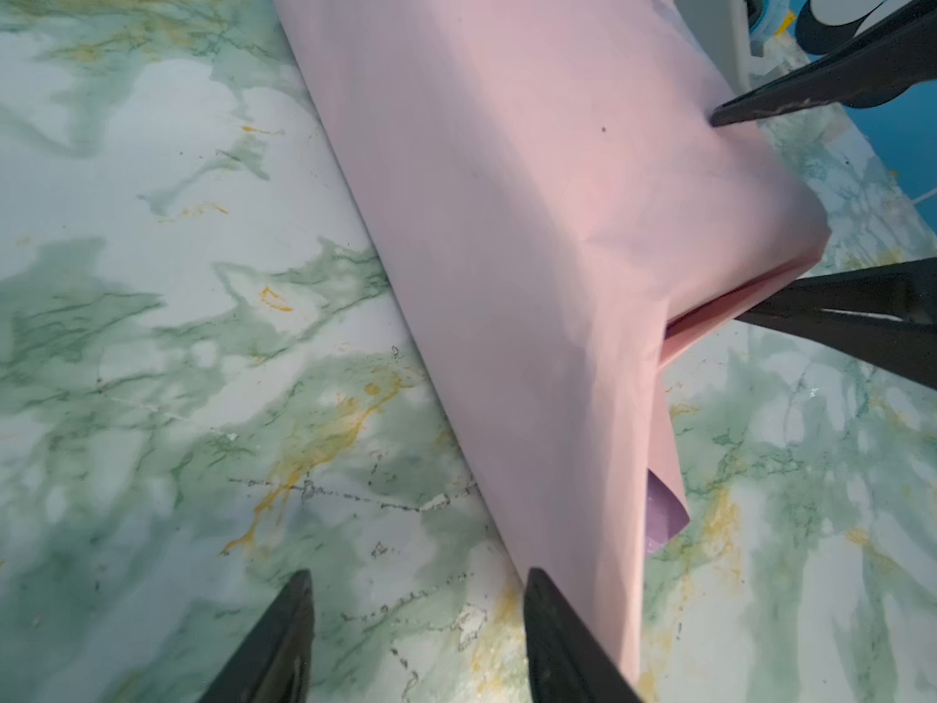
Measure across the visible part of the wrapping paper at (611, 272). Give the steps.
Real size ≈ 15.0 cm
Edge pixels: (422, 354), (807, 188)
Size in pixels = √((807 − 422)² + (354 − 188)²) = 419 px
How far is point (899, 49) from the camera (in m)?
0.113
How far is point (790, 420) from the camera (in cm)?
23.7
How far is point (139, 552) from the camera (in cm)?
11.2
